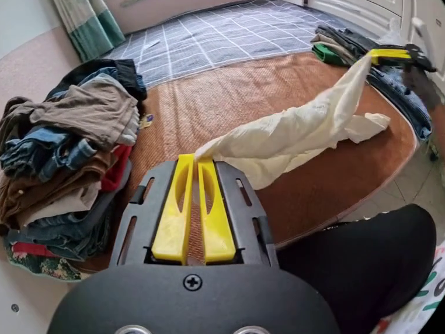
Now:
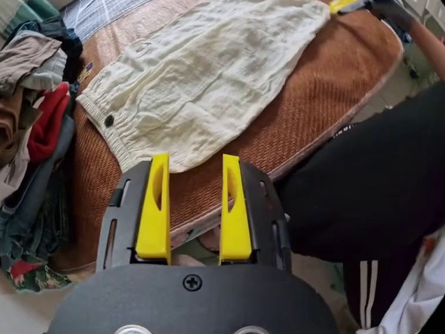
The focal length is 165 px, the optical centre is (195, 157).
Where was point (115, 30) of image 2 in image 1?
[176, 90]
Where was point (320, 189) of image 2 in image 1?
[295, 265]
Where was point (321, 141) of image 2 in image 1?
[308, 232]
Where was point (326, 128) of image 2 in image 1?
[315, 223]
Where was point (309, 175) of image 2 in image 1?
[291, 254]
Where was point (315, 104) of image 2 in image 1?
[311, 204]
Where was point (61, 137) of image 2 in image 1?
[122, 176]
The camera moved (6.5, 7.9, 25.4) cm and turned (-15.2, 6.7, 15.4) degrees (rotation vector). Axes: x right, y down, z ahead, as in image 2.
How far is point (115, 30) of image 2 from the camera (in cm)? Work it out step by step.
In image 1: (176, 90)
Lens distortion: too large to triangulate
Estimated depth ≈ 86.4 cm
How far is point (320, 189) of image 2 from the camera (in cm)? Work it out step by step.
In image 1: (295, 265)
Lens distortion: too large to triangulate
Estimated depth ≈ 37.4 cm
